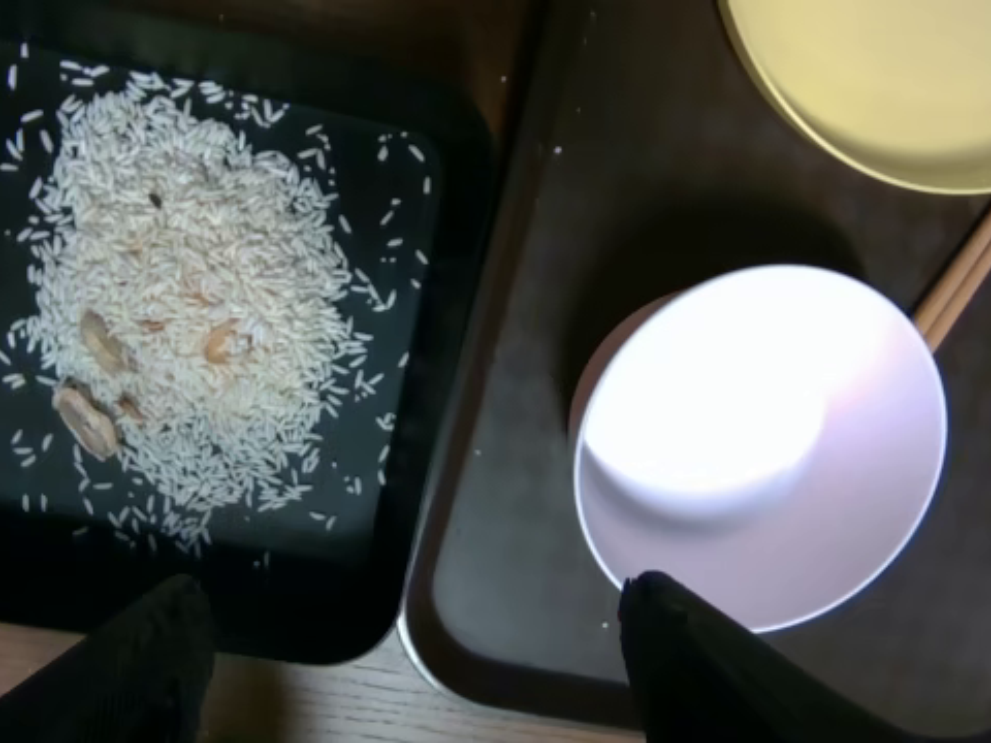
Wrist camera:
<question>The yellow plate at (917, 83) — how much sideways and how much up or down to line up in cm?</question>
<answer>17.5 right; 6.1 up</answer>
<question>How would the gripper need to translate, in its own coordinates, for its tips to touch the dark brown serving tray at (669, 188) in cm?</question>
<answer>9.0 right; 2.7 up; 16.7 forward</answer>
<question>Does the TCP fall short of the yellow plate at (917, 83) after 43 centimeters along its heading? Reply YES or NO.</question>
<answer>NO</answer>
